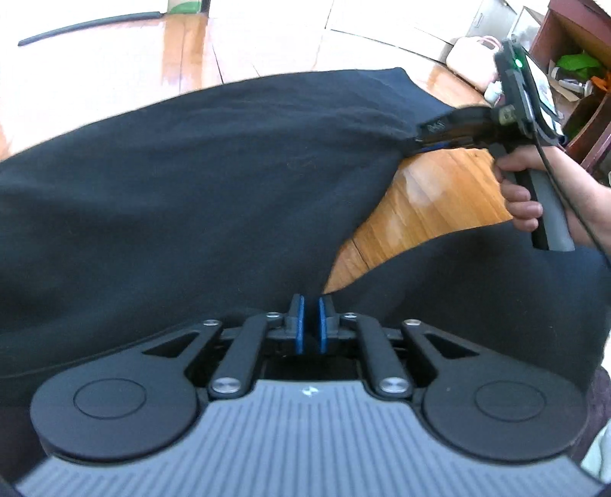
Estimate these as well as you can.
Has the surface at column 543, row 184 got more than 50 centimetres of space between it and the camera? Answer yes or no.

No

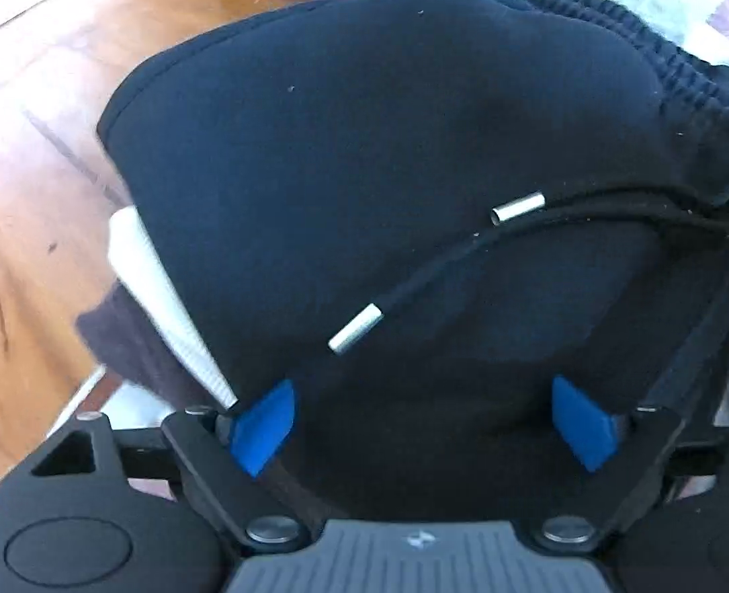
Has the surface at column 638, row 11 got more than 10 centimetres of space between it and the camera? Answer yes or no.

Yes

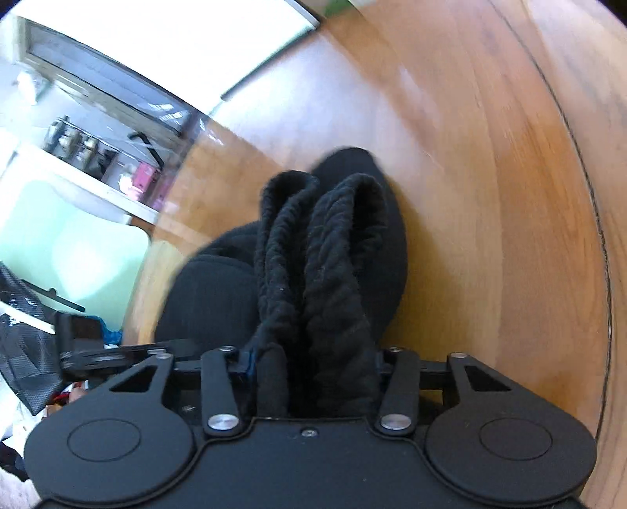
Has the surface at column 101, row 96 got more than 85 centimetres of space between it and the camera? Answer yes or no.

Yes

